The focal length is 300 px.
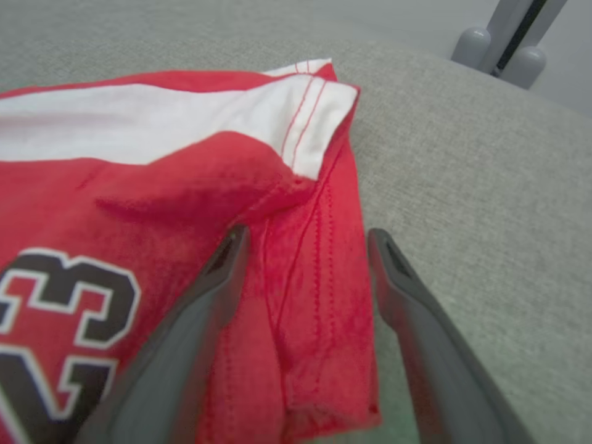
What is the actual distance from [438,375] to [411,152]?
120 millimetres

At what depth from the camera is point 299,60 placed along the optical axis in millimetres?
194

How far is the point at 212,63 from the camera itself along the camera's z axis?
0.187m

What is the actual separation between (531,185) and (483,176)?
0.088ft

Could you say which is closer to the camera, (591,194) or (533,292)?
(533,292)

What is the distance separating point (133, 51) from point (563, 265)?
263 mm

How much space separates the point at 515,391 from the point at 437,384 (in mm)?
67

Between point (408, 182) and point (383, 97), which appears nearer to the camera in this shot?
point (408, 182)

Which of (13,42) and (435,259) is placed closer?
(435,259)

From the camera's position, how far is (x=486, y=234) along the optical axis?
0.131 meters

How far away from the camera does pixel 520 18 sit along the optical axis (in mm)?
311

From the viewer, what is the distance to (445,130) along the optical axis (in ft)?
0.547

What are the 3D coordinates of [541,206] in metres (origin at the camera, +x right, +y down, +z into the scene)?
(0.123, -0.008, 0.142)

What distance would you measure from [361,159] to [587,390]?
0.129 metres

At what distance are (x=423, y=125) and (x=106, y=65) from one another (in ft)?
0.622

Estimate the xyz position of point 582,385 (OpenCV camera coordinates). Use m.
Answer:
(0.105, 0.061, 0.101)

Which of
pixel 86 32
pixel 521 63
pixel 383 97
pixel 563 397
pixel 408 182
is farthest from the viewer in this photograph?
pixel 521 63

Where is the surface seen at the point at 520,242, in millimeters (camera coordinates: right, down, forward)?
(102, 9, 130)

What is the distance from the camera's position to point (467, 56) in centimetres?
37.4

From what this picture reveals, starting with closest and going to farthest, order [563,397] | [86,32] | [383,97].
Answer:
[563,397]
[383,97]
[86,32]

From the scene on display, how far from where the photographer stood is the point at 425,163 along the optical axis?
0.151 meters

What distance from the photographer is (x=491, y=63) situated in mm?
362

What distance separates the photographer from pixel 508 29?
32.6cm
